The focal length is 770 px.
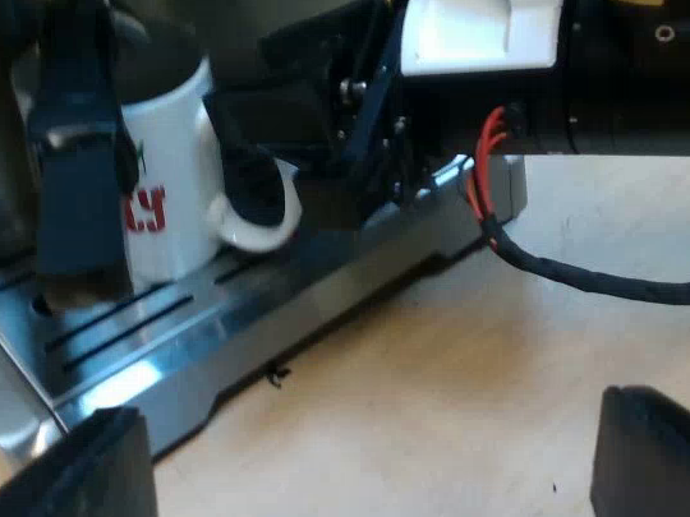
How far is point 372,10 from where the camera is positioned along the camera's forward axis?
270 mm

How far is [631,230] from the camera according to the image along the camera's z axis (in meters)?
0.490

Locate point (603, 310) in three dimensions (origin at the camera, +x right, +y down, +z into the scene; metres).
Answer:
(0.146, 0.030, 0.439)

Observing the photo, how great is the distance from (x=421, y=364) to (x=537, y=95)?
0.648ft

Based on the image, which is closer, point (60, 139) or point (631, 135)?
point (60, 139)

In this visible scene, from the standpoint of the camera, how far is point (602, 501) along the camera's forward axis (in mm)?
117

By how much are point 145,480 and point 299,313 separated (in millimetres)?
262

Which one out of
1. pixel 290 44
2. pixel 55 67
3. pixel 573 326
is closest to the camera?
pixel 55 67

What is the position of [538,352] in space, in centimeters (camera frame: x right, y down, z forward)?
(10.4, 5.1, 41.5)

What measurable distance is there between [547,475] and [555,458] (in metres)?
0.010

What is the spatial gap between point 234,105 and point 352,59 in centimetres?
5.3

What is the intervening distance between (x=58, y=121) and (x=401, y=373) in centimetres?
23.9

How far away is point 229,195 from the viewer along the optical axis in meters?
0.416

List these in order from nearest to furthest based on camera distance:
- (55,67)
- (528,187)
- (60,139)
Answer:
1. (60,139)
2. (55,67)
3. (528,187)

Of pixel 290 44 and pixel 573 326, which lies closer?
pixel 290 44

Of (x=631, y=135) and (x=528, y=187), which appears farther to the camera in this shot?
(x=528, y=187)

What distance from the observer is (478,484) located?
0.357 m

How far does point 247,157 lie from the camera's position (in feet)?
1.445

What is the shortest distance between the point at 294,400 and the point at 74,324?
11.2 centimetres

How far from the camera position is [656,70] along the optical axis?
225 mm

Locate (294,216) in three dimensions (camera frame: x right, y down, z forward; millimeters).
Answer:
(-23, -19, 357)

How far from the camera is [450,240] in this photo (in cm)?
44.3

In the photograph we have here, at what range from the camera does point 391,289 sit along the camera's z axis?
17.56 inches
